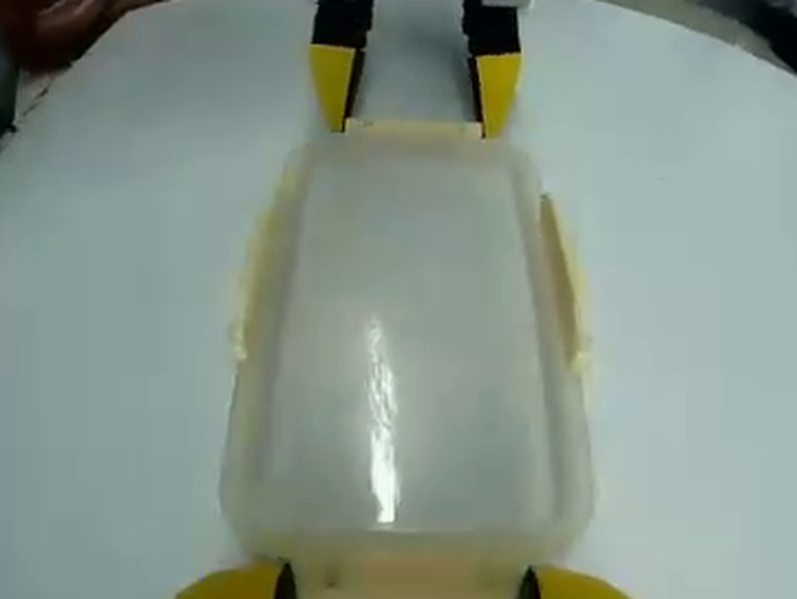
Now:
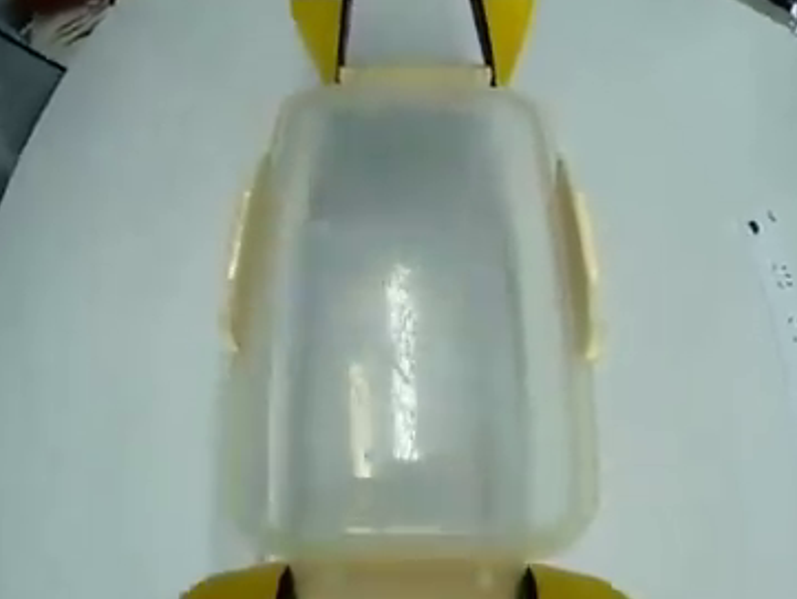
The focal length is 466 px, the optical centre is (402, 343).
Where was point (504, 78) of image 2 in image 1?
moved
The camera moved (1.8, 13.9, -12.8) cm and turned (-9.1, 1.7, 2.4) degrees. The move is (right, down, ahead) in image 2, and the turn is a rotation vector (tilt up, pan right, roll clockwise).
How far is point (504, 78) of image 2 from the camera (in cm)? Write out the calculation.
In image 1: it moved, so can't triangulate
Depth: about 16.8 cm
